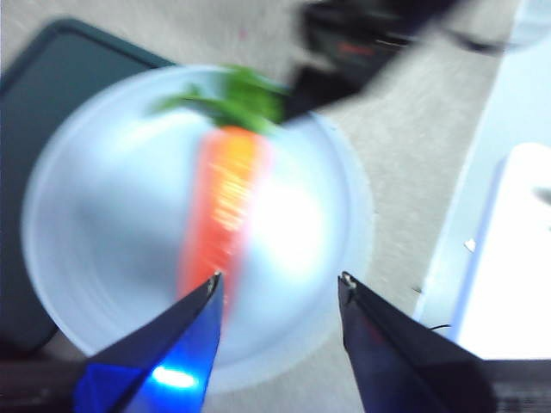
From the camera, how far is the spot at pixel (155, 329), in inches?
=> 3.6 in.
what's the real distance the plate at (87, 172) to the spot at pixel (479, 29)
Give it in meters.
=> 0.419 m.
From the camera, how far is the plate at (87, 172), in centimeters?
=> 28.6 cm.
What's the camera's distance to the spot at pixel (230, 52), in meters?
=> 0.382 m.
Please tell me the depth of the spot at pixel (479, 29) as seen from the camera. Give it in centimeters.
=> 42.8 cm.
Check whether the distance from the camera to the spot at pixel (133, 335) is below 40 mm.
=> No.
